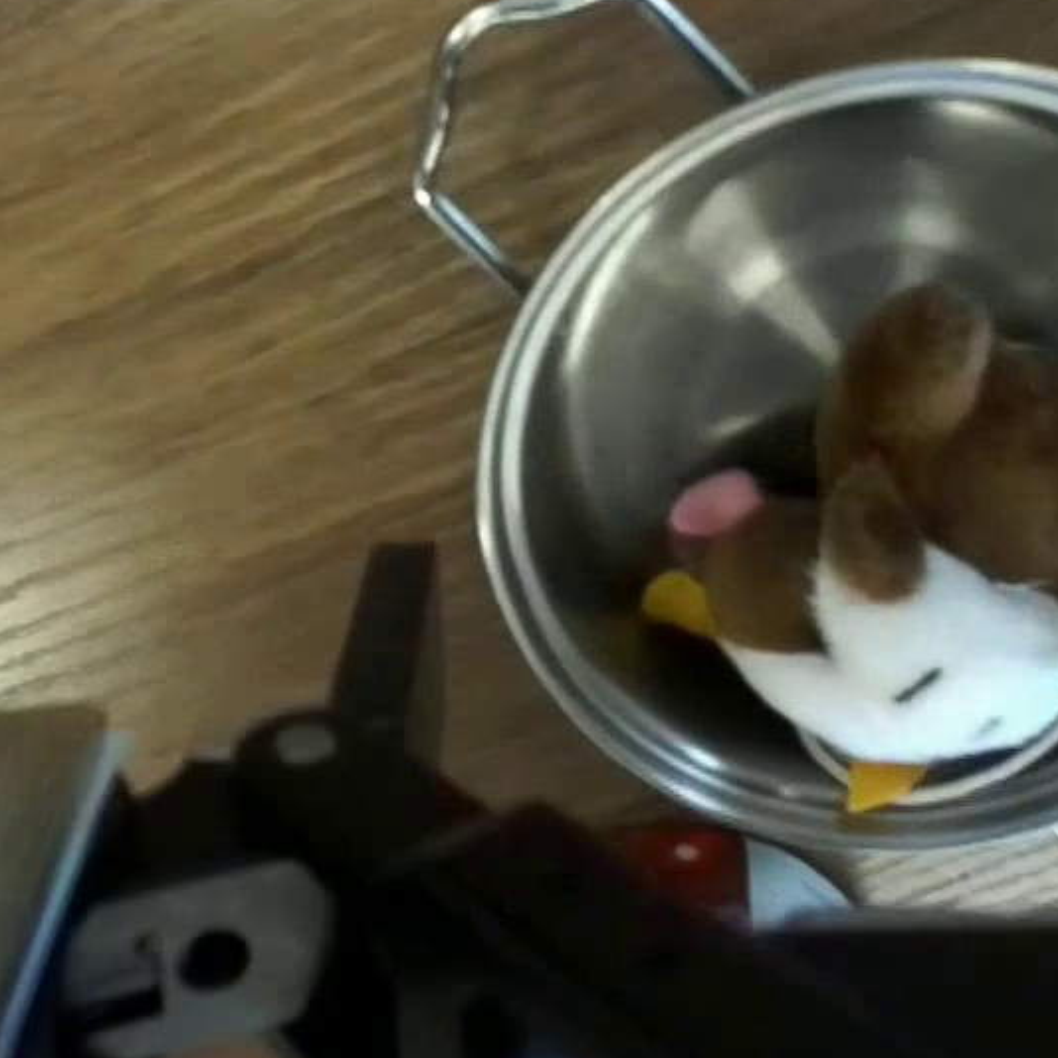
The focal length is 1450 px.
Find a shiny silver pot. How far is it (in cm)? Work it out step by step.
Pixel: (912, 185)
Endpoints: (790, 840), (932, 62)
Apparent size = sqrt((932 - 790)**2 + (840 - 62)**2) = 791 px
Real size ~ 9.3 cm
Distance from the camera = focal length * real size / apparent size = 1450 * 9.3 / 791 = 17.0 cm
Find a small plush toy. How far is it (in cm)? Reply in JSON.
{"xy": [1003, 462], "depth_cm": 14.9}
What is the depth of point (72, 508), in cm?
21.2
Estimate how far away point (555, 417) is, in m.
0.177
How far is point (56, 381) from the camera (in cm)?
20.4
